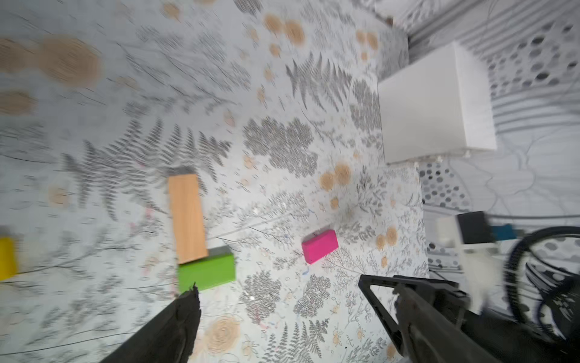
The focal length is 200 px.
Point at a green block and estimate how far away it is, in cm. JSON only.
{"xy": [206, 272], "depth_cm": 22.9}
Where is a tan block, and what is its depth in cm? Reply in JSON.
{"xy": [187, 218], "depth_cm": 22.3}
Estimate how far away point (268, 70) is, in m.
0.303
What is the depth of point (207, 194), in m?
0.248
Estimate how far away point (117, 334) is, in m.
0.197
